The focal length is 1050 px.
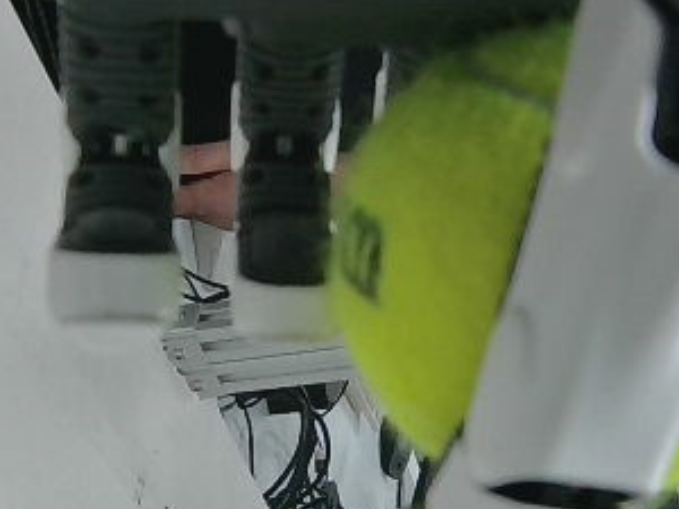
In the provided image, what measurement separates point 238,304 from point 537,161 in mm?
96

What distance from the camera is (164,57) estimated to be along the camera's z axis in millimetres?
141

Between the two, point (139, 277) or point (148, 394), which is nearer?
point (139, 277)

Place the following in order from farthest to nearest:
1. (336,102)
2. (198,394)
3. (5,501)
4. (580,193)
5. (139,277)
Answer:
(198,394) → (5,501) → (336,102) → (139,277) → (580,193)

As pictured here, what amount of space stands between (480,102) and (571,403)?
31 mm

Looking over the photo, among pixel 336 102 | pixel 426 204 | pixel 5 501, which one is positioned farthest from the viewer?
pixel 5 501

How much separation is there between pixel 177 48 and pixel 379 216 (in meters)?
0.048

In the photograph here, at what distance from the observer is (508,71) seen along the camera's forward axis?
3.99 inches

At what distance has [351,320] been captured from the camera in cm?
11.7

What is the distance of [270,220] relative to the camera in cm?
18.0

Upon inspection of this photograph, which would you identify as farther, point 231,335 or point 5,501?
point 231,335

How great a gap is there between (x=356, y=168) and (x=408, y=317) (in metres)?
0.018

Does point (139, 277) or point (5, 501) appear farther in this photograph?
point (5, 501)

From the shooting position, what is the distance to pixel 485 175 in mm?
100

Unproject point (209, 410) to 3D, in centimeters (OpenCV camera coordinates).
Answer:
(-9.6, 11.5, 76.4)

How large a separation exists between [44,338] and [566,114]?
511 millimetres

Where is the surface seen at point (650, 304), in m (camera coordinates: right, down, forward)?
(0.025, 0.004, 0.083)

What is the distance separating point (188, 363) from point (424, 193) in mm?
624

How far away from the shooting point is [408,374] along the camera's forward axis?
0.111 m

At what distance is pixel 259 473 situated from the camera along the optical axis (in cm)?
97.4

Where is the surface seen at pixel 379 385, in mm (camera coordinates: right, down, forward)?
(4, 15, 118)

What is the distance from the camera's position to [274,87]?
170 millimetres

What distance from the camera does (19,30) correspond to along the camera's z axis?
1.908 feet
